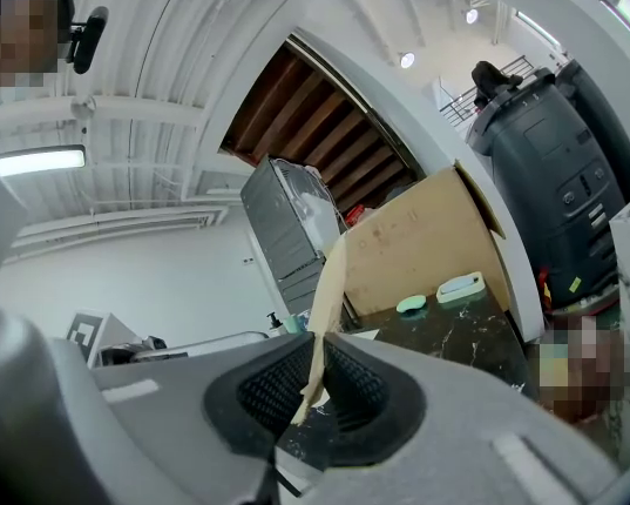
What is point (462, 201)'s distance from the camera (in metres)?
0.37

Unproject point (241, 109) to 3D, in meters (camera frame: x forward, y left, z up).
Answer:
(1.437, 0.770, 1.449)

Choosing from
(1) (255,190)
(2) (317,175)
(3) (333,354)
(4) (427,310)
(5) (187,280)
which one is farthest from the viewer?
(5) (187,280)

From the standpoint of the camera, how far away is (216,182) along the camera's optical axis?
212.3cm

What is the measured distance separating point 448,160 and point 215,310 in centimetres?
272.9

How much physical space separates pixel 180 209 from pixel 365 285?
2469 millimetres

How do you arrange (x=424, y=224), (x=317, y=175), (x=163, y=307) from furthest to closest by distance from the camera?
(x=163, y=307) → (x=317, y=175) → (x=424, y=224)

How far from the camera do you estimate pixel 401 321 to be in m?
0.42

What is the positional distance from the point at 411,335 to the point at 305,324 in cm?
44.1

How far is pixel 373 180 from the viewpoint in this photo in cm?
213.3

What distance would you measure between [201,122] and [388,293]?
185.8cm

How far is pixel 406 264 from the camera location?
19.59 inches

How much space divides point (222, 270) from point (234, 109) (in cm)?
208.1

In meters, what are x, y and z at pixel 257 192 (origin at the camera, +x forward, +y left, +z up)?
(1.258, 0.434, 0.452)

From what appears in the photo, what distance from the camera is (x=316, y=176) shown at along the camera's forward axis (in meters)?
1.43

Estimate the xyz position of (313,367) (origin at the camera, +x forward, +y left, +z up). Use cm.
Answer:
(10.3, 0.1, -7.4)

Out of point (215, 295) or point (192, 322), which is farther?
point (215, 295)

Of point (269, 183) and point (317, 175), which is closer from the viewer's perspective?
point (269, 183)

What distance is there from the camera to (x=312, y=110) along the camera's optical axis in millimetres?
1472

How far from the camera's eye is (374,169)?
1.97 meters

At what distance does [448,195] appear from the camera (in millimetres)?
386

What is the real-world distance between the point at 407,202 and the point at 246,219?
3118 mm

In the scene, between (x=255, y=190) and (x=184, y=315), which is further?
(x=184, y=315)
